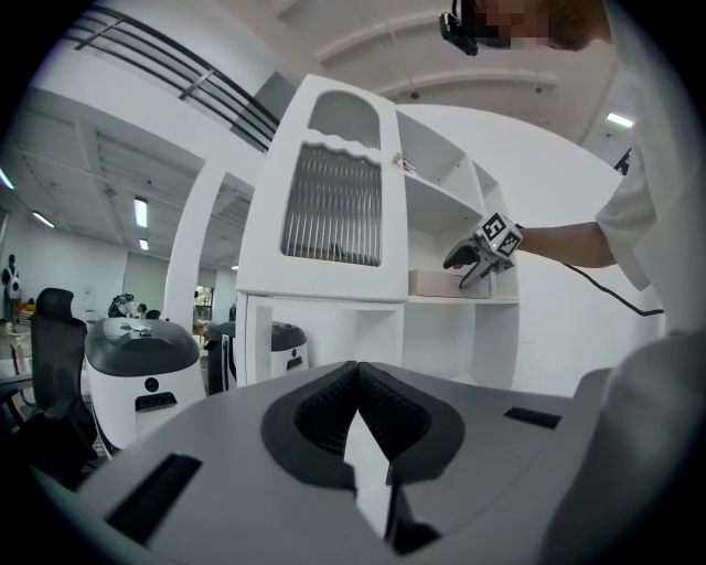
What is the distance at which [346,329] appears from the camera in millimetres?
1071

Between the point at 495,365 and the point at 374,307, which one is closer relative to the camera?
the point at 374,307

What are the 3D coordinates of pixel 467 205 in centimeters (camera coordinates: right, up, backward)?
(37.4, 24.8, -46.7)

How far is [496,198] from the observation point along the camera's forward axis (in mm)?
664

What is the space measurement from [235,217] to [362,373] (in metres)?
2.903

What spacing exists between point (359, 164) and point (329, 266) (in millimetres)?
234

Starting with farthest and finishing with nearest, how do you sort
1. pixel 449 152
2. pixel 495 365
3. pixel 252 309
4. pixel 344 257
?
pixel 495 365
pixel 449 152
pixel 344 257
pixel 252 309

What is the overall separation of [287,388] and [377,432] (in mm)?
62

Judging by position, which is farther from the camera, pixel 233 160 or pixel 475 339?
pixel 233 160

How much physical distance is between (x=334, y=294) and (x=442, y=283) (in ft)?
0.883

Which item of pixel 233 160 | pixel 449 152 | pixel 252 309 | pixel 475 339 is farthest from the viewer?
pixel 233 160

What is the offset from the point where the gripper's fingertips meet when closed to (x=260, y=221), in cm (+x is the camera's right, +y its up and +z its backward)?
(-15.5, 14.6, -12.4)

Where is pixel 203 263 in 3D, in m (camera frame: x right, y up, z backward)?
(-3.856, 0.438, -3.389)

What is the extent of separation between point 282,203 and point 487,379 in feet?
3.581

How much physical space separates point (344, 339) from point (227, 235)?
3206mm

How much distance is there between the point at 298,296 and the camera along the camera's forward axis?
25.1cm

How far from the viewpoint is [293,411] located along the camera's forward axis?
0.054 metres

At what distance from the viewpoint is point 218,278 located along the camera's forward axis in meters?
3.615

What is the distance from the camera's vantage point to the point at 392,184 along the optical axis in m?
0.333

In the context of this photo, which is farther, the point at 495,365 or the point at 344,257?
the point at 495,365

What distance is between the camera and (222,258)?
349.4 centimetres

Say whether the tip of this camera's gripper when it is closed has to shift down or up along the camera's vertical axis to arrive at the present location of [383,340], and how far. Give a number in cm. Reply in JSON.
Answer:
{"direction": "down", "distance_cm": 8.1}

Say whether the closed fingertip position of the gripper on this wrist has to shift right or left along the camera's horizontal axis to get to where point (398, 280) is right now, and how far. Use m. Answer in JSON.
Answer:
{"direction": "right", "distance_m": 0.076}

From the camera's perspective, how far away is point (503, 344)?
0.607 meters

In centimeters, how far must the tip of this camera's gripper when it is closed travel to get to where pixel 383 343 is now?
26.9

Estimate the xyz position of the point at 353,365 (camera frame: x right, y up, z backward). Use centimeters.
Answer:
(-0.1, -5.5, -10.0)

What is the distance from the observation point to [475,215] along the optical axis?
51.0 cm
